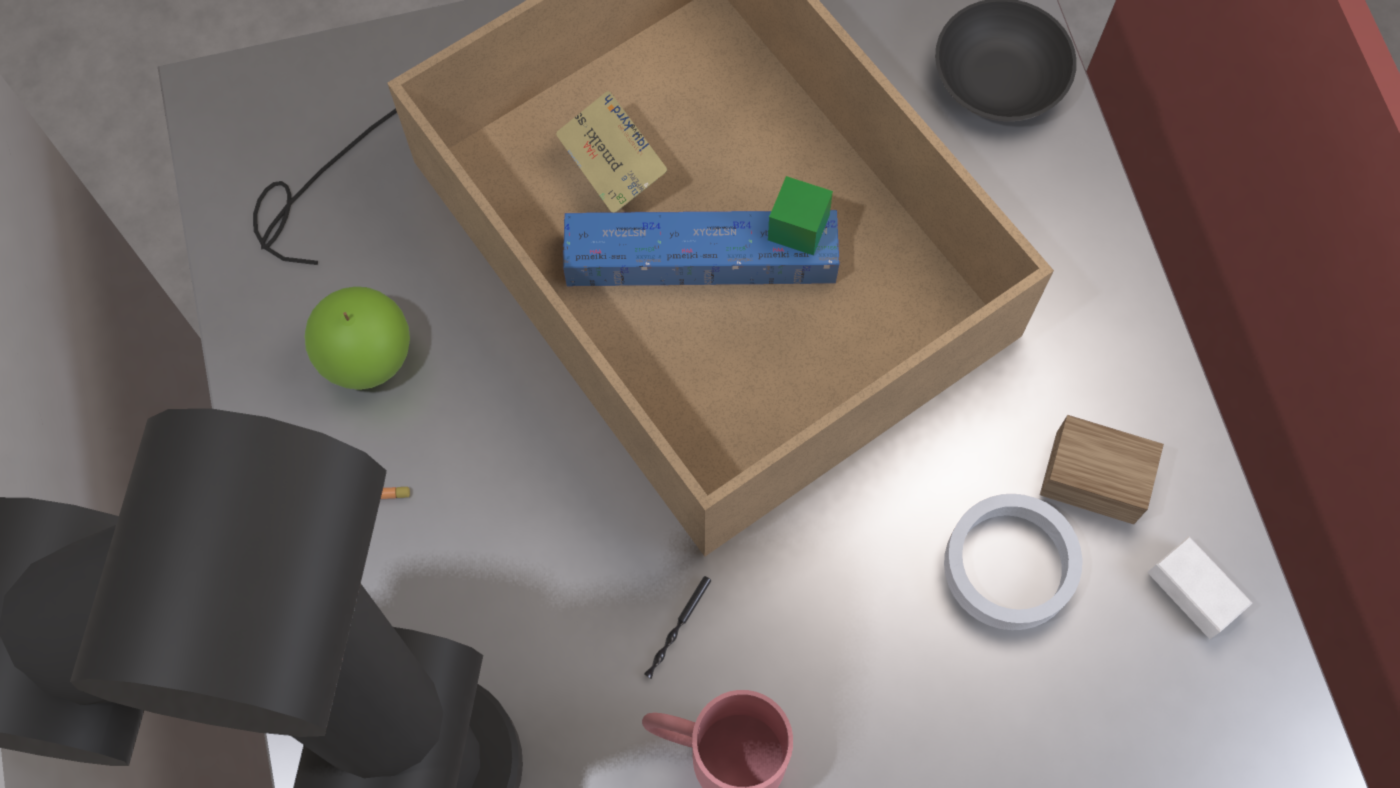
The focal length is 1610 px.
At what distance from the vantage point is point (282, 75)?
1319 millimetres

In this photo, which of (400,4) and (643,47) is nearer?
(643,47)

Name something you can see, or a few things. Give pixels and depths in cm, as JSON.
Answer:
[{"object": "block", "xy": [1101, 469], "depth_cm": 115.8}]

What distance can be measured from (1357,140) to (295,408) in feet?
2.76

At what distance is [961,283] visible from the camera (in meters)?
1.25

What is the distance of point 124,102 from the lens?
2.38 metres

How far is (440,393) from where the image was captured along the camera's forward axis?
1.22 meters

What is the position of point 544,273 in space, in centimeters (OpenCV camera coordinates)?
(-12.1, -9.4, 125.3)

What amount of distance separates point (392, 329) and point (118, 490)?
33.9 cm

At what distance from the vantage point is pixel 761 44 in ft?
4.35

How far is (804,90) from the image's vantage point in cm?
130.9

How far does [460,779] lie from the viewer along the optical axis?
1036 mm

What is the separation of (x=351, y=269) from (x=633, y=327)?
227 millimetres

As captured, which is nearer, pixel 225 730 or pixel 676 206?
pixel 676 206

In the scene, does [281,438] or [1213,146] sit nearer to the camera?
[281,438]

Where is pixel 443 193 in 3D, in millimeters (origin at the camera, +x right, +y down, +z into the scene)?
(-200, -156, 1252)

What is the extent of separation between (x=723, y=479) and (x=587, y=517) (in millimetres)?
104

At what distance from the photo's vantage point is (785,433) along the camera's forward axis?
120.6cm
